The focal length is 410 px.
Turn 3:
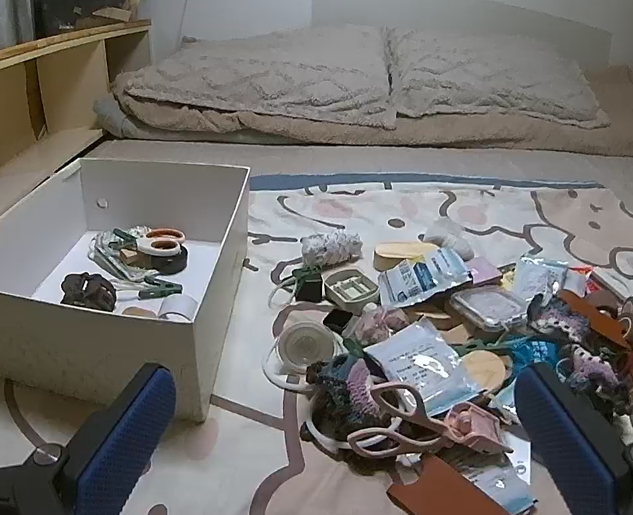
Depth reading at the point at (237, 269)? 46.8 cm
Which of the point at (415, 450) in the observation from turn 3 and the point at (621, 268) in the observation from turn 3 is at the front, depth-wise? The point at (415, 450) in the observation from turn 3
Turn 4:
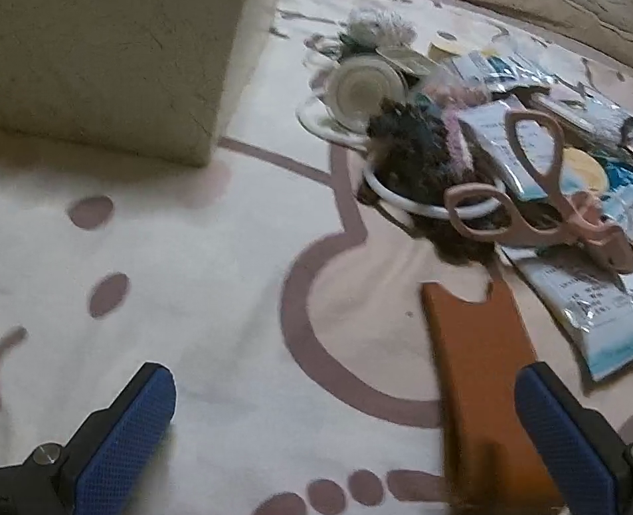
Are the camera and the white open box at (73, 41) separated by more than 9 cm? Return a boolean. True
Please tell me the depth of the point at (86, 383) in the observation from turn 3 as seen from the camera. 32.4 cm
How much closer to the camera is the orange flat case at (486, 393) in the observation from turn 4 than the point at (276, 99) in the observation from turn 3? 82.2 cm
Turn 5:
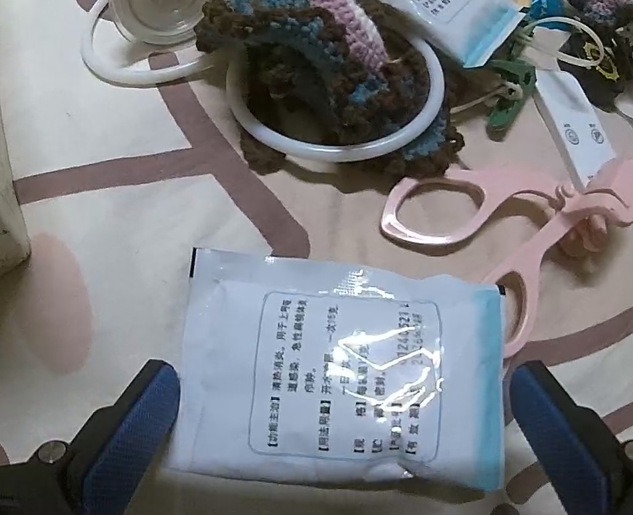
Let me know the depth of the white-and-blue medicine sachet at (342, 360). 10.6 cm
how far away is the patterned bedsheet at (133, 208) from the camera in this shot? 12.3 cm
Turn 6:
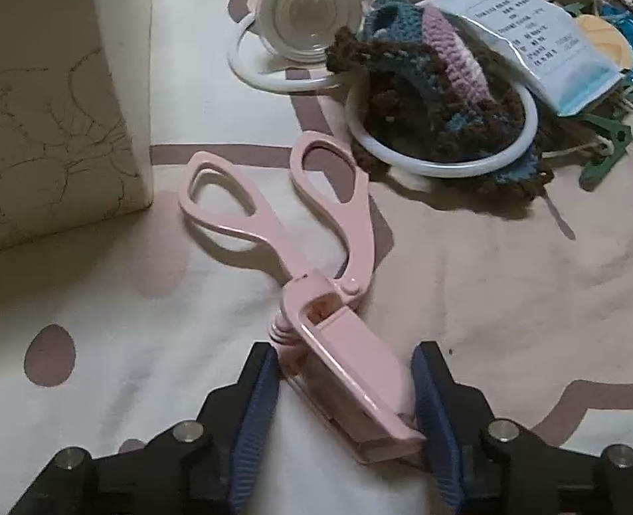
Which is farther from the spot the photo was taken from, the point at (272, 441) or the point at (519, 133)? The point at (519, 133)
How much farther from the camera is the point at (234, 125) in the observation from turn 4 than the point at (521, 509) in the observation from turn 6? 19.4 cm
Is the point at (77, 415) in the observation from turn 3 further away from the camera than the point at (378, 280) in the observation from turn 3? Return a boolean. False
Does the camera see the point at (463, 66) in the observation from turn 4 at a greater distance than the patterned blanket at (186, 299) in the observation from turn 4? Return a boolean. True
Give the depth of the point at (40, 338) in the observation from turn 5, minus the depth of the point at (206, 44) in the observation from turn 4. -6.2 cm
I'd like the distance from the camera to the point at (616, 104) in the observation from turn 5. 19.9 cm
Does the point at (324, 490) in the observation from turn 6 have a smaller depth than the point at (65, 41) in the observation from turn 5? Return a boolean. True
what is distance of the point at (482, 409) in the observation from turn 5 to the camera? 10.3 cm
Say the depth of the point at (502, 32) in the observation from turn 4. 48.7 cm
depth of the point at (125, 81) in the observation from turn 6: 11.4 cm
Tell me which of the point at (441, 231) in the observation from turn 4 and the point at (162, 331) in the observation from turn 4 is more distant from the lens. The point at (441, 231) in the observation from turn 4
